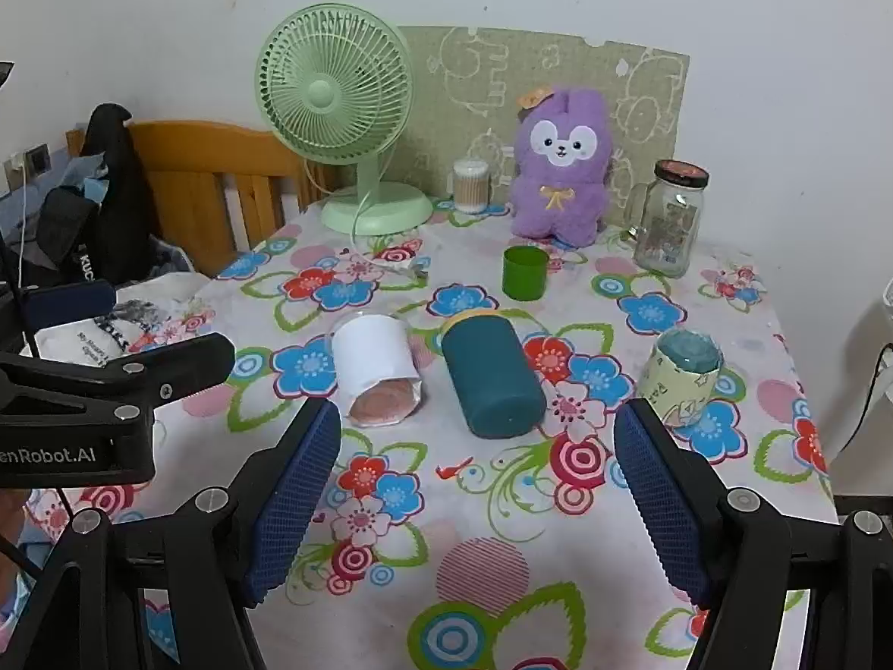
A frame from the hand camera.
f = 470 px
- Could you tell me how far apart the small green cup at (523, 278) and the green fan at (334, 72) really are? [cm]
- 33.3 cm
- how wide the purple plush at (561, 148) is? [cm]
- 12.5 cm
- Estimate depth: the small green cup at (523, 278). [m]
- 0.515 m
